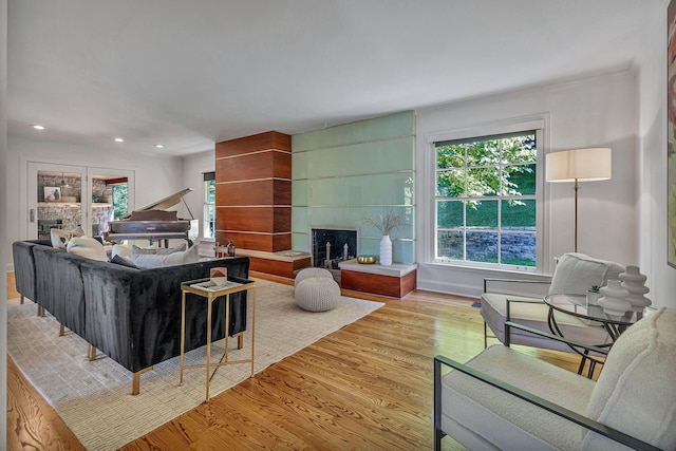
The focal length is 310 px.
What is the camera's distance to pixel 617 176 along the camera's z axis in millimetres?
3248

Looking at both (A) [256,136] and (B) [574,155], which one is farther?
(A) [256,136]

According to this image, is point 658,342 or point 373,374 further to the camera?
point 373,374

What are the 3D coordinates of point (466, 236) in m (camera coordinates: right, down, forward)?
(1.74, 0.14, 4.26)

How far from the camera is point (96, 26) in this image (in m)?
2.43

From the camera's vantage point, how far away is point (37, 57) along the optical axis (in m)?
2.88

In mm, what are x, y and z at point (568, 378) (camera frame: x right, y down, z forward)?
(999, 663, 1359)

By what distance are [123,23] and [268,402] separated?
2912 mm

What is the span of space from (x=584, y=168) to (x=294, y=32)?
2.77 m

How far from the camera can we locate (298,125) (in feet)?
17.0

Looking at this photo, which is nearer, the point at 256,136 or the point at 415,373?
the point at 415,373

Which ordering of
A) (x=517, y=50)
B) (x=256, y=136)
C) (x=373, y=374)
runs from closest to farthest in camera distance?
(x=373, y=374)
(x=517, y=50)
(x=256, y=136)

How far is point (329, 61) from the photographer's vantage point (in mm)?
3010

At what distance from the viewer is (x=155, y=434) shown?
1.59m

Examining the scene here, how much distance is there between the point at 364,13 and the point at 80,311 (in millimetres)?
2980

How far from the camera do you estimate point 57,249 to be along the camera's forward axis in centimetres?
277

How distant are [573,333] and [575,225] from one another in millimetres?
1802

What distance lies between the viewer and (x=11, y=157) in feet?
18.9

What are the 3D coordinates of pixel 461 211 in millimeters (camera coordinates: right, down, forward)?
(1679, -187, 4285)

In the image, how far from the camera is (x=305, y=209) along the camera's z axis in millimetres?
5766

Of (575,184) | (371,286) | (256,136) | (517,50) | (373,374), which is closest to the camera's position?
(373,374)

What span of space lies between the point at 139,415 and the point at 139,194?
279 inches

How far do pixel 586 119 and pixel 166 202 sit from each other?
6368mm
